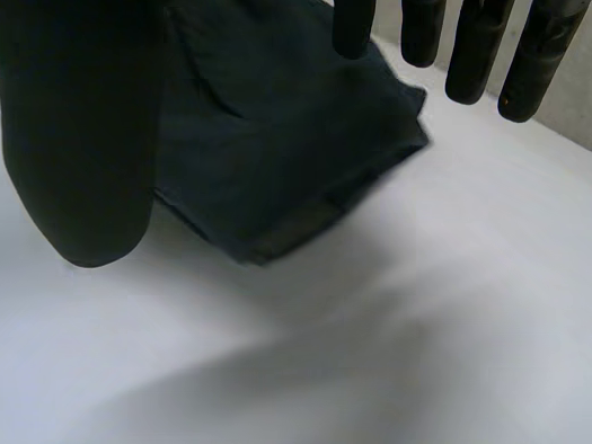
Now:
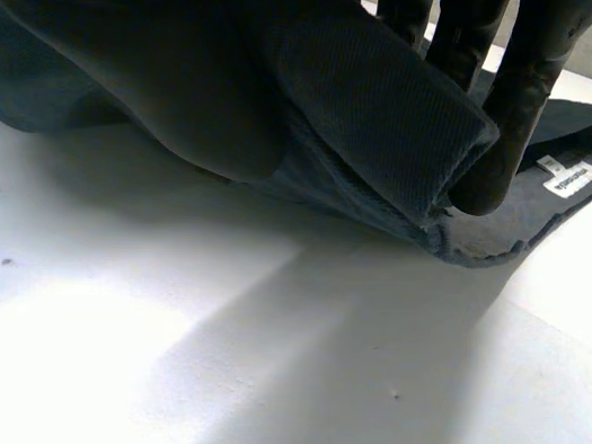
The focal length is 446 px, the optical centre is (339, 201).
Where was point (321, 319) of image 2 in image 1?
[327, 395]
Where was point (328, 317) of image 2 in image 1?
[334, 395]
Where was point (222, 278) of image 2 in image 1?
[246, 331]
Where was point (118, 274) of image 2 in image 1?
[158, 304]
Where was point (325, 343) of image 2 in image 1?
[324, 420]
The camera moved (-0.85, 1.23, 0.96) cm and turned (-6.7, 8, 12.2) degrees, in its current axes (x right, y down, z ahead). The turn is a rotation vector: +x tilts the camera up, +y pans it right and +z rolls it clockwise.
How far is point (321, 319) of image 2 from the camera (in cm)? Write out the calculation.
In image 1: (327, 395)
Lens distortion: small
Without the rotation = (327, 395) rotated by (6.7, -8, -12.2) degrees = (301, 342)
Parallax in y = 342 - 319 = 23 px
Pixels from centre = 342 - 201 = 141 px
Depth = (focal length * move down - pixels from centre * move ahead) / parallax = (446 * 1.23 - 141 * 0.96) / 23 = (548.58 - 135.36) / 23 = 413.22 / 23 = 18.0 cm
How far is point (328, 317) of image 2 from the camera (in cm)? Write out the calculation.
In image 1: (334, 395)
Lens distortion: small
Without the rotation = (334, 395) rotated by (6.7, -8, -12.2) degrees = (308, 340)
Parallax in y = 340 - 317 = 23 px
Pixels from centre = 340 - 201 = 139 px
Depth = (focal length * move down - pixels from centre * move ahead) / parallax = (446 * 1.23 - 139 * 0.96) / 23 = (548.58 - 133.44) / 23 = 415.14 / 23 = 18.0 cm
